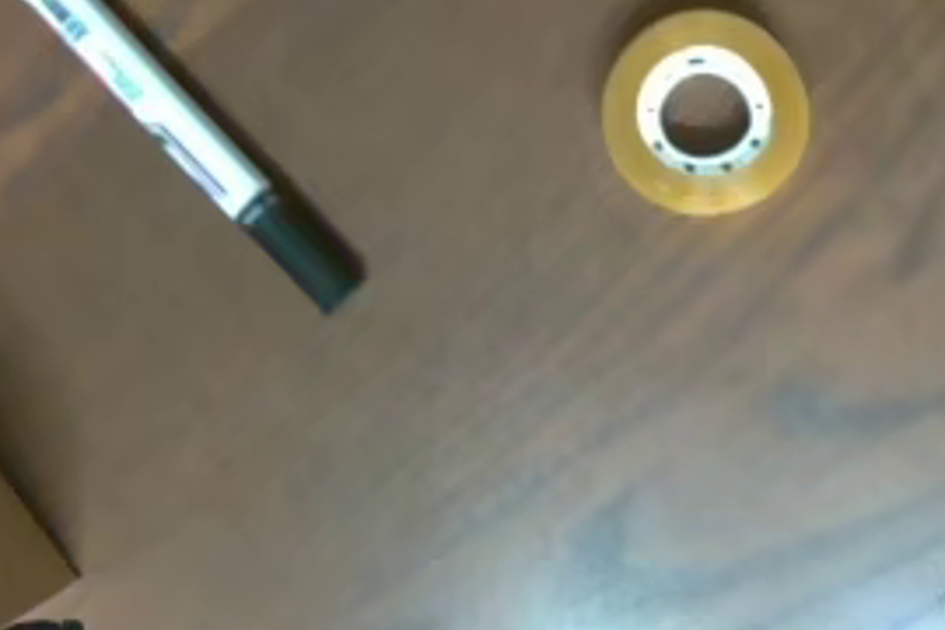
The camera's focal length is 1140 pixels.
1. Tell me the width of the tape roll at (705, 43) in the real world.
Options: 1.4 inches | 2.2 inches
2.2 inches
